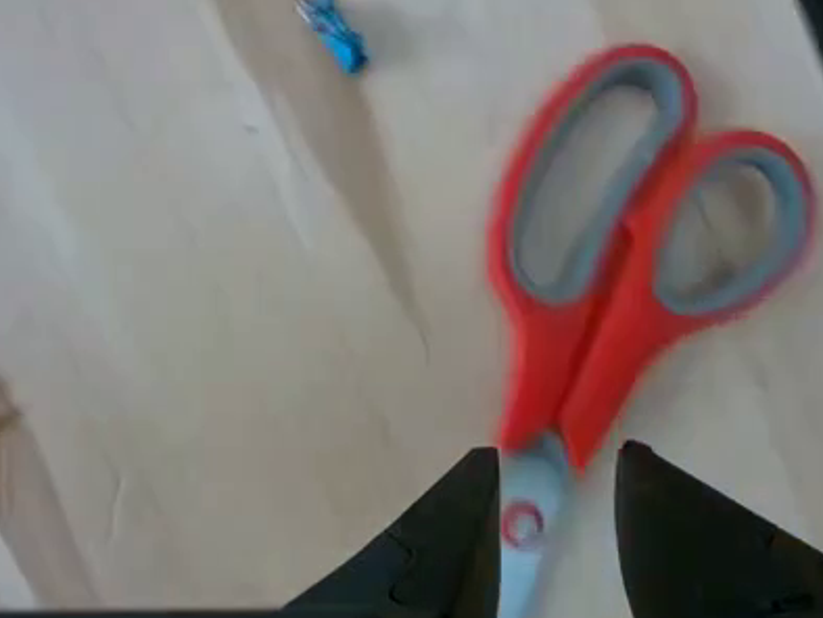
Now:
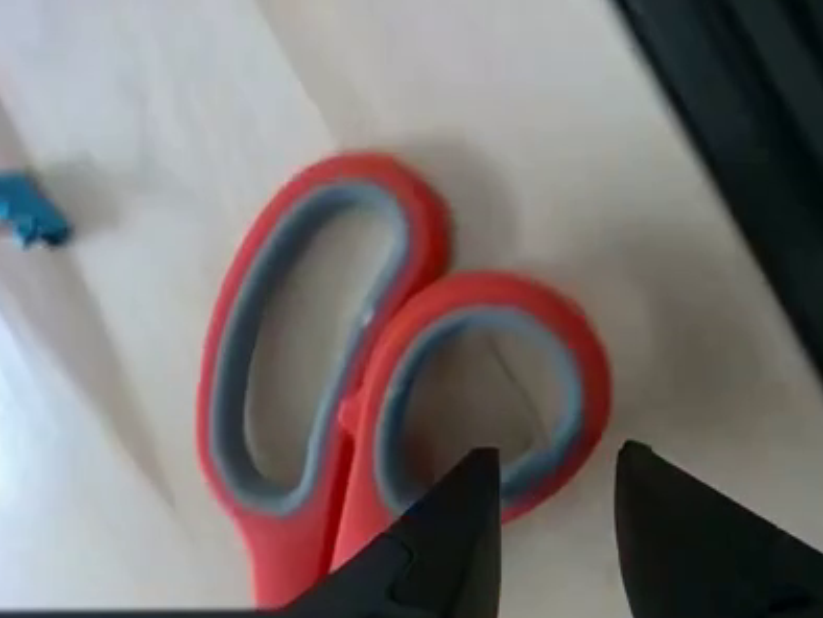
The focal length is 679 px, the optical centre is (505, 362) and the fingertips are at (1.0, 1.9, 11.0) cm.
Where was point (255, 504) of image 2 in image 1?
[535, 291]
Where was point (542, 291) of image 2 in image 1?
[780, 144]
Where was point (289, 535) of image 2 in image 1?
[557, 324]
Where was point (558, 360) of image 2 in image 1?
[792, 197]
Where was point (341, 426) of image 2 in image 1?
[609, 243]
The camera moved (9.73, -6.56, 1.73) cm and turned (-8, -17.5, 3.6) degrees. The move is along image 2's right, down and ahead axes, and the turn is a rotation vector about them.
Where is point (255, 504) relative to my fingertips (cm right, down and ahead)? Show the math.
Match in image 1: (535, 291)
Lens distortion: small
Without the rotation = (535, 291) rotated by (8, 17.5, -3.6) degrees = (748, 176)
Disparity in x = 748 − 255 = 493 px
Pixels from centre = 748 − 505 = 243 px
Depth = (focal length × move right − pixels from centre × move ahead) / disparity = (679 × 9.73 − 243 × 1.73) / 493 = (6606.67 − 420.39) / 493 = 6186.28 / 493 = 12.5 cm
Right of the camera = (x − centre x) × depth / focal length = (255 − 505) × 12.5 / 679 = -4.6 cm
Down from the camera = (y − centre y) × depth / focal length = (504 − 362) × 12.5 / 679 = 2.6 cm
From the fingertips = (right, down, depth) − fingertips = (-4.6, 2.6, 12.5) − (1.0, 1.9, 11.0) = (-5.6, 0.7, 1.5) cm
Between the fingers? no
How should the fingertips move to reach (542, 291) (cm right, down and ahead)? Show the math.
Match in image 1: (780, 144)
Lens distortion: small
Without the rotation = (780, 144) rotated by (8, 17.5, -3.6) degrees = (1074, -56)
Disparity in x = 1074 − 542 = 532 px
Pixels from centre = 1074 − 505 = 569 px
Depth = (focal length × move right − pixels from centre × move ahead) / disparity = (679 × 9.73 − 569 × 1.73) / 532 = (6606.67 − 984.37) / 532 = 5622.3 / 532 = 10.6 cm
Right of the camera = (x − centre x) × depth / focal length = (542 − 505) × 10.6 / 679 = 0.6 cm
Down from the camera = (y − centre y) × depth / focal length = (291 − 362) × 10.6 / 679 = -1.1 cm
From the fingertips = (right, down, depth) − fingertips = (0.6, -1.1, 10.6) − (1.0, 1.9, 11.0) = (-0.4, -3.0, -0.4) cm
Between the fingers? no
